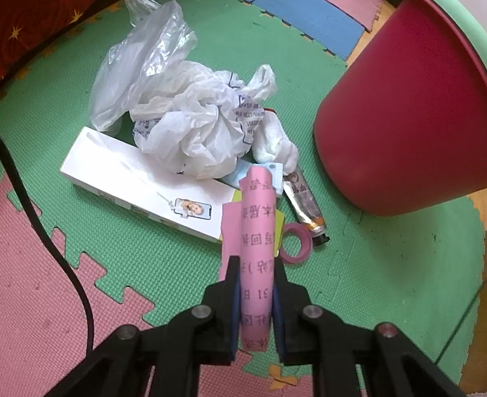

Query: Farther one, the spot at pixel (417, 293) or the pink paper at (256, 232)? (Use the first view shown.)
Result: The spot at pixel (417, 293)
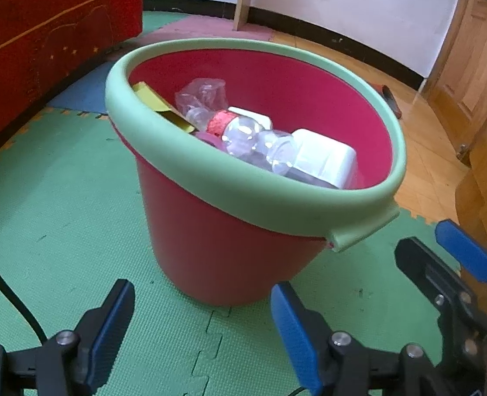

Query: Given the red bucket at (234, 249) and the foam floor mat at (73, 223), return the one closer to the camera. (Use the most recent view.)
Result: The red bucket
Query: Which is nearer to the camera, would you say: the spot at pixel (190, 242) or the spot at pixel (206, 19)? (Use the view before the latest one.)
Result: The spot at pixel (190, 242)
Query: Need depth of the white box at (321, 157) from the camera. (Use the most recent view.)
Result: Approx. 16.8 cm
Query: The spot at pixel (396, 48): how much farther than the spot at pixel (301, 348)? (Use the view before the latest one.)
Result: Approx. 9.0 cm
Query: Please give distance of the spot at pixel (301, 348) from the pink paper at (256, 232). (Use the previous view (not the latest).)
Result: Approx. 4.8 cm
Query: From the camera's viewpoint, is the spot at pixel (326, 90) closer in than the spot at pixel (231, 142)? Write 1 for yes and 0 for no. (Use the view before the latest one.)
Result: 0
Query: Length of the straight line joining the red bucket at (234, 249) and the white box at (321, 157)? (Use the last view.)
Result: Approx. 8.9 cm
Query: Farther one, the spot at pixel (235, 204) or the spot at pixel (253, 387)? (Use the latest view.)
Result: The spot at pixel (253, 387)
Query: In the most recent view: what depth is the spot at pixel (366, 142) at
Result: Approx. 25.0 cm
